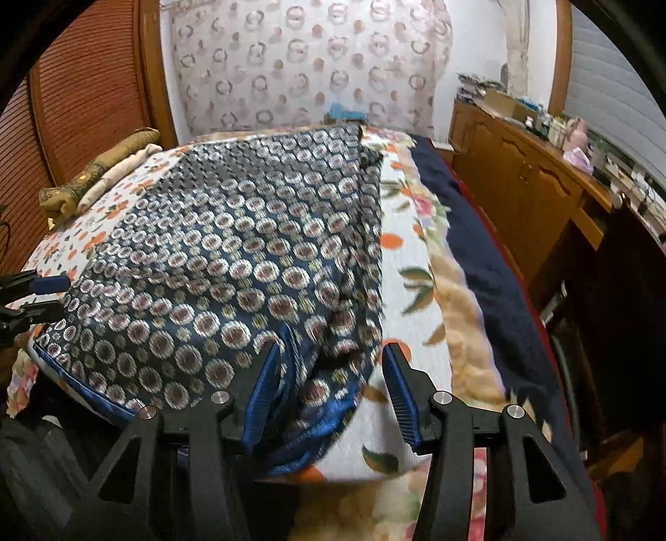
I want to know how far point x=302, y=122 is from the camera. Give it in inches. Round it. about 74 in
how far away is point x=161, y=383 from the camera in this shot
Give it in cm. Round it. about 11 cm
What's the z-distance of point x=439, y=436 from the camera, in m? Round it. about 0.06 m
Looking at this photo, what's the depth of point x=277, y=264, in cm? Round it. about 17 cm
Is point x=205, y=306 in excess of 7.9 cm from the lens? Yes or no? yes
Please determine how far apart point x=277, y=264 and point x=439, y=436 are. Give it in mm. about 137 mm
